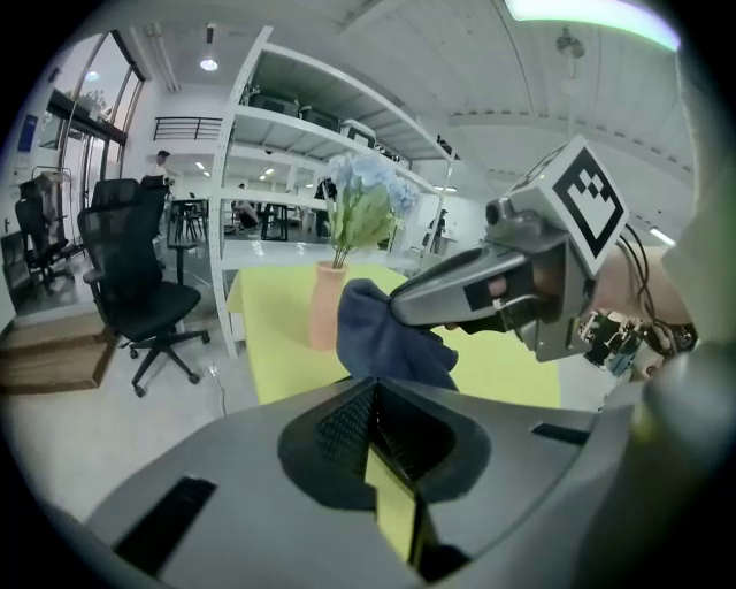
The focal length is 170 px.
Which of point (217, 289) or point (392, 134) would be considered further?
point (392, 134)

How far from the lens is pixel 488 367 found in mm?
295

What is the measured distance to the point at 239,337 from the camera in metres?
0.98

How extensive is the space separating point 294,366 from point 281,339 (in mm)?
62

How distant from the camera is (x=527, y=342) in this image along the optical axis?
0.11 metres

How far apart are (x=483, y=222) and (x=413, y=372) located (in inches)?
220.28

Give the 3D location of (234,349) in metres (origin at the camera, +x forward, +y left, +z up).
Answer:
(0.955, 0.916, -0.372)

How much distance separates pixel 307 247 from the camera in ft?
4.71

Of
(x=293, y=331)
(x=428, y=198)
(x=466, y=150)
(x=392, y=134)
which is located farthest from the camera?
(x=428, y=198)

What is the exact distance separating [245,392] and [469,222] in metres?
5.88

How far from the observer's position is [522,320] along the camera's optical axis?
106 millimetres

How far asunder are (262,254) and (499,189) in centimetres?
533.8

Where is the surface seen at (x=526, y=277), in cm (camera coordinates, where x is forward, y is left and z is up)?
(8.8, -9.7, 1.0)

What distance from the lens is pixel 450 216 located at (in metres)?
4.94

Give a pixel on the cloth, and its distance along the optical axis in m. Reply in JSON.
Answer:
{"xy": [385, 335], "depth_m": 0.145}

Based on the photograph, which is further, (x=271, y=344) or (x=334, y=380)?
(x=271, y=344)

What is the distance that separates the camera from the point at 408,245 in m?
2.36

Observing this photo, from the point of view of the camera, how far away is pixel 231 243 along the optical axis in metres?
1.07
